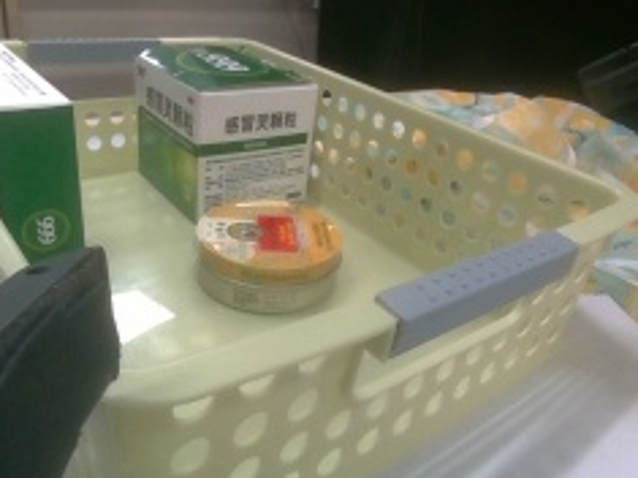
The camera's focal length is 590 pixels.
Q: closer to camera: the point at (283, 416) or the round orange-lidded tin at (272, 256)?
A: the point at (283, 416)
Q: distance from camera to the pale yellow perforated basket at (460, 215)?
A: about 28.6 centimetres
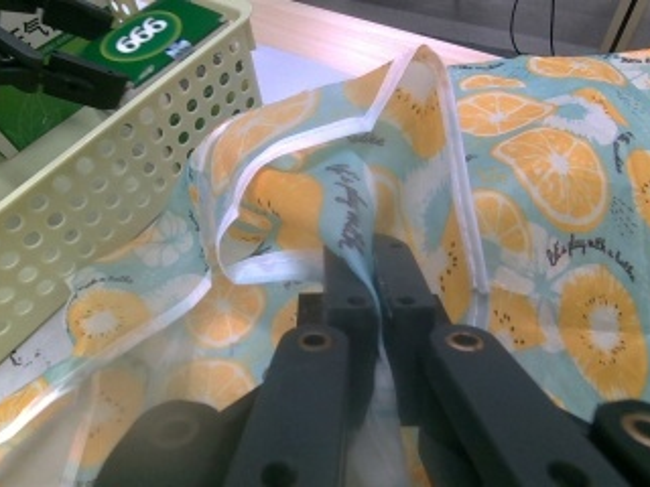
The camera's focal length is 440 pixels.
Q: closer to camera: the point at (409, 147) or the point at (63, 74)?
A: the point at (409, 147)
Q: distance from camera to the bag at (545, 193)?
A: about 15.8 centimetres
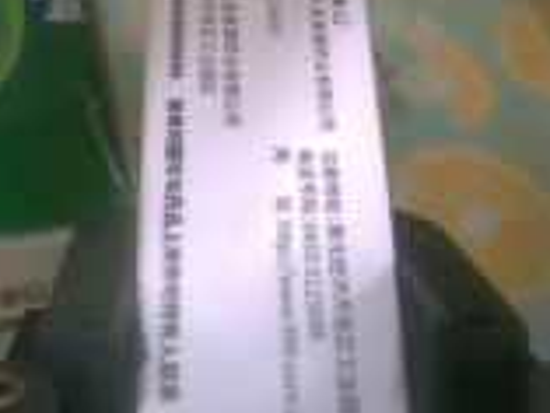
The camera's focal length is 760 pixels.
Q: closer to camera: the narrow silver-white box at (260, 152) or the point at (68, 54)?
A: the narrow silver-white box at (260, 152)
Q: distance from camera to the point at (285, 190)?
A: about 8.3 centimetres
